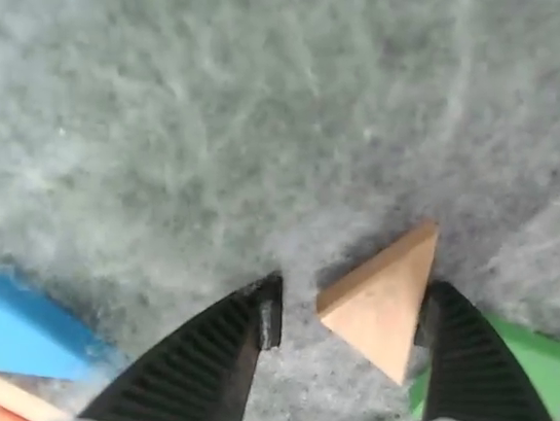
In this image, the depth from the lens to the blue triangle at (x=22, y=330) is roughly 12 centimeters.
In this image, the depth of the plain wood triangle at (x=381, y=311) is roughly 11 centimeters.
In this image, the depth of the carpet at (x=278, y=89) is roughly 8 centimeters.
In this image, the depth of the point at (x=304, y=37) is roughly 8 centimeters.
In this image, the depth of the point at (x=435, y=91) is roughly 8 centimeters.
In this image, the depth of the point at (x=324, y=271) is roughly 11 centimeters.
